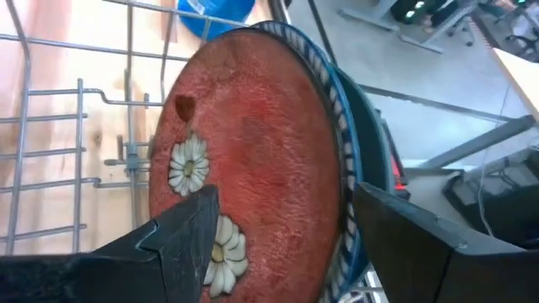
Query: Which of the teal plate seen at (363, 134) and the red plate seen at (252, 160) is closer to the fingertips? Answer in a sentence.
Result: The teal plate is nearest.
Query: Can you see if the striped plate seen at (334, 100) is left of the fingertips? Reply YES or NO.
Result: NO
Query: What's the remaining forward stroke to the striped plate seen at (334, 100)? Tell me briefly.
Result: Something like 1.5 in.
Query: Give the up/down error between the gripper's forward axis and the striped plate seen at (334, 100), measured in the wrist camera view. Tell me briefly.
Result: 1.2 in up in the wrist view.
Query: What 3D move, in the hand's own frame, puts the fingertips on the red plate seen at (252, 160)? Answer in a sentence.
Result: You'd move 0.9 in left, 0.8 in down and 3.3 in forward.
